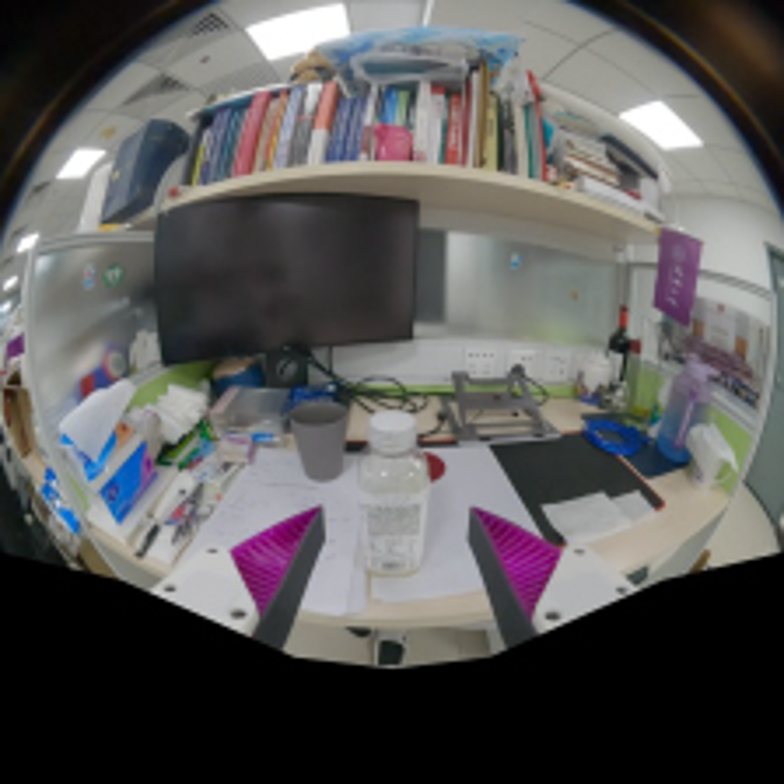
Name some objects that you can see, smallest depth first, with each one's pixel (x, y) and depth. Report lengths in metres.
clear plastic bottle: [393, 470]; 0.236 m
gray cup: [320, 428]; 0.389 m
white paper sheet: [274, 488]; 0.415 m
white paper sheet: [474, 477]; 0.452 m
black desk mat: [568, 467]; 0.463 m
black computer monitor: [232, 274]; 0.495 m
blue cable coil: [610, 435]; 0.547 m

